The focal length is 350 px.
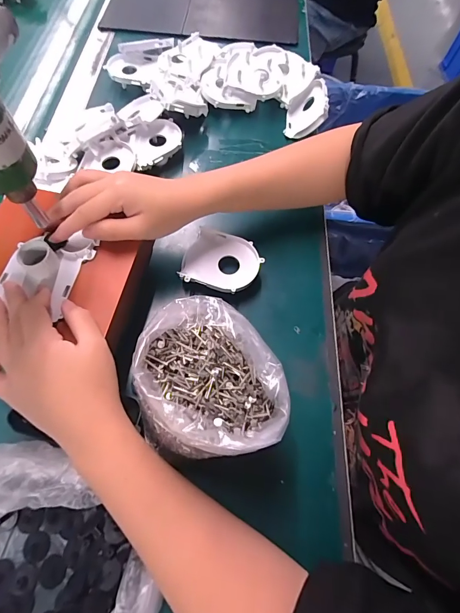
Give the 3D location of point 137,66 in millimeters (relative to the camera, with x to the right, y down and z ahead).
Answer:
(-147, -379, 493)

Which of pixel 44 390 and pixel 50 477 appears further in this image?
pixel 50 477

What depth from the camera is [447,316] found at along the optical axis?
0.227 metres

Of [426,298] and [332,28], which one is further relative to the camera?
[332,28]

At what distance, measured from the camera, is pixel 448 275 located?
223 millimetres

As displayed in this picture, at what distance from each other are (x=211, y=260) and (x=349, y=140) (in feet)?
0.634

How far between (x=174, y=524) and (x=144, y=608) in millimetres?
74

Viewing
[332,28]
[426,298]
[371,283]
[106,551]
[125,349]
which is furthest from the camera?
[332,28]

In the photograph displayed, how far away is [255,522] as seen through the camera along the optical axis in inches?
12.13

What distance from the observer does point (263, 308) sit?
384 mm

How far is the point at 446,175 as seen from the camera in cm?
24.4

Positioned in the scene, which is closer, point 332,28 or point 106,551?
point 106,551

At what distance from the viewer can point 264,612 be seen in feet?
0.815

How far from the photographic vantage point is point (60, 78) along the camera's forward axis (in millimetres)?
486

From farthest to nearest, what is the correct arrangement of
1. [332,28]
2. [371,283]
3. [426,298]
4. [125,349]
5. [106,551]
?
[332,28], [125,349], [106,551], [371,283], [426,298]

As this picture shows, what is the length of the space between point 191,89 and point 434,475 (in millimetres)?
503

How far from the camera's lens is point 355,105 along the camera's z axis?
2.562 ft

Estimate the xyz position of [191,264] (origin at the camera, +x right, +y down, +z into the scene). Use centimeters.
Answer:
(-4.4, -5.0, 37.9)

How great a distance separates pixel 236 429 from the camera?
0.842ft

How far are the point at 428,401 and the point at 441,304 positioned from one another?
61 millimetres

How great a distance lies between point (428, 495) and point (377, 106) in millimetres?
850

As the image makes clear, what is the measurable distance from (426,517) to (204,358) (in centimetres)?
16.0

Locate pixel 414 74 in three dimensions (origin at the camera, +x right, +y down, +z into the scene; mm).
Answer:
(842, -1072, 1490)
